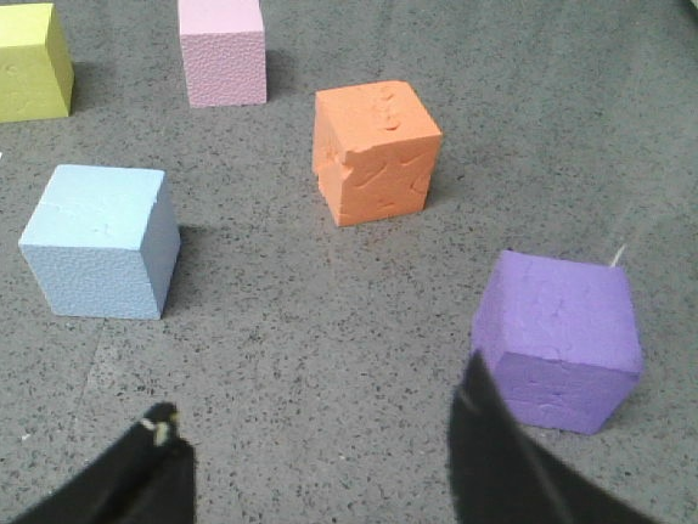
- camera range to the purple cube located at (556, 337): 259 mm
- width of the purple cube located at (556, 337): 81 mm
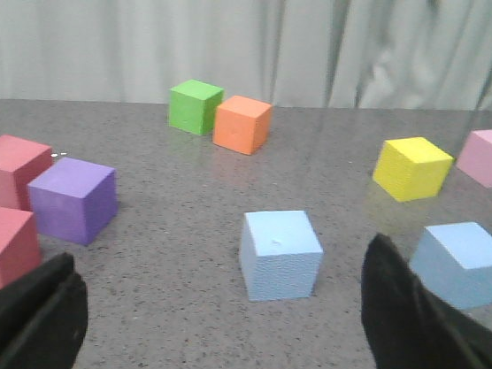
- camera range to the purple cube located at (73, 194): 413 mm
